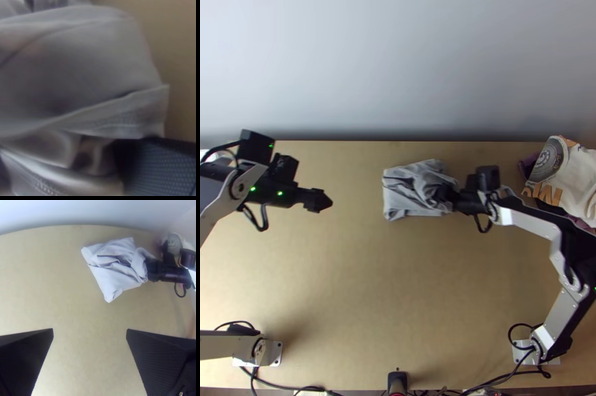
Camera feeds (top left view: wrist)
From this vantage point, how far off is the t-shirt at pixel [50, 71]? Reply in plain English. The camera's distance to the t-shirt at pixel [50, 71] comes out to 0.074 m.
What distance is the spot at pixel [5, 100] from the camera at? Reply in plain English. From the viewpoint of this photo, the spot at pixel [5, 100] is 0.068 m away.
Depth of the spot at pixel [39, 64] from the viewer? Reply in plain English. The spot at pixel [39, 64] is at a depth of 0.073 m.
